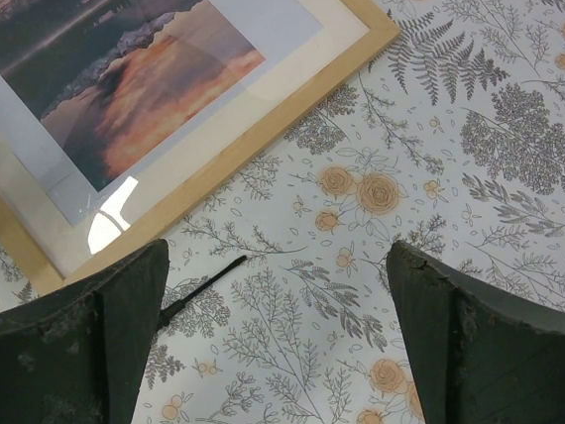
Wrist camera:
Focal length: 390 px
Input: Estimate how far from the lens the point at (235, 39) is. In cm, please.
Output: The depth is 38.4 cm.
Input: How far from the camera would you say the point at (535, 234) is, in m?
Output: I'd estimate 0.362 m.
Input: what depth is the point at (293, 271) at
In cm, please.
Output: 34.7 cm, roughly.
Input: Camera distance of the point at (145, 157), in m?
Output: It's roughly 0.359 m from the lens.
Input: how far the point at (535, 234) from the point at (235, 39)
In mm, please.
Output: My estimate is 345 mm.
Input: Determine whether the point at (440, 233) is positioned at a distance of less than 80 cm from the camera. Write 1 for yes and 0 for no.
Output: 1
